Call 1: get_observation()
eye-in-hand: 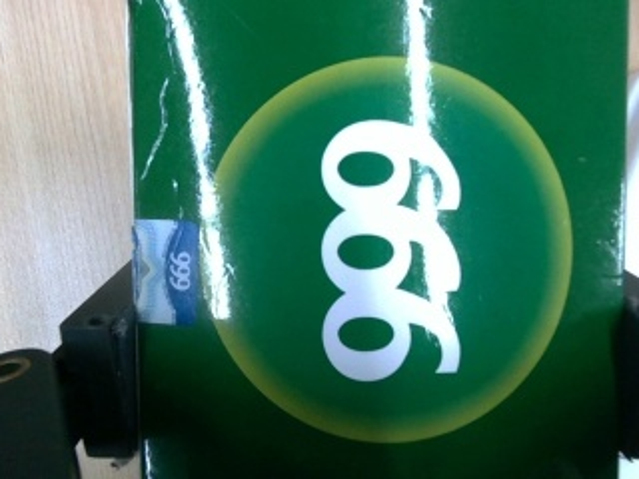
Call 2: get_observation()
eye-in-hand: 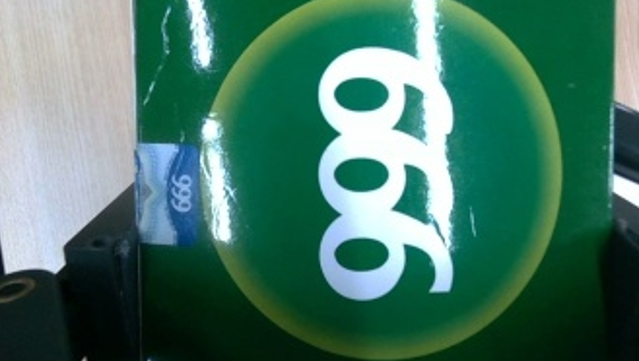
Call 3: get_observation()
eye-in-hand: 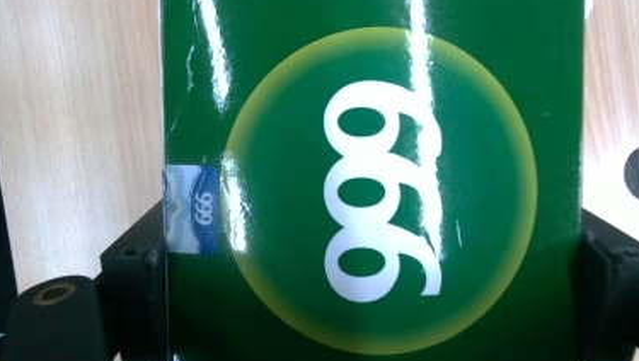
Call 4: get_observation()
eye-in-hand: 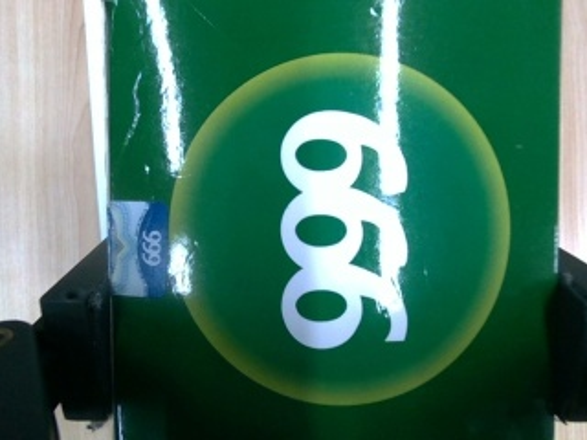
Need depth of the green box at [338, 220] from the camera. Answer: 58 mm.
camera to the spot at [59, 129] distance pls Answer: 277 mm.
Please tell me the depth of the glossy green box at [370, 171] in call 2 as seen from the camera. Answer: 57 mm.
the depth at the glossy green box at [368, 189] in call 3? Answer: 56 mm.
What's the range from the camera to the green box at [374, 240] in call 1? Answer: 56 mm.
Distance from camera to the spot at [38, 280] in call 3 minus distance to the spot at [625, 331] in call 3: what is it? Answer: 204 mm.
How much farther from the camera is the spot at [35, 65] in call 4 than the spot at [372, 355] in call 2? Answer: 217 mm.
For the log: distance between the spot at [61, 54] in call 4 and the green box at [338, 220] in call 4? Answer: 304 mm.
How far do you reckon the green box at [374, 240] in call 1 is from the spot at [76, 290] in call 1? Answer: 150 mm.
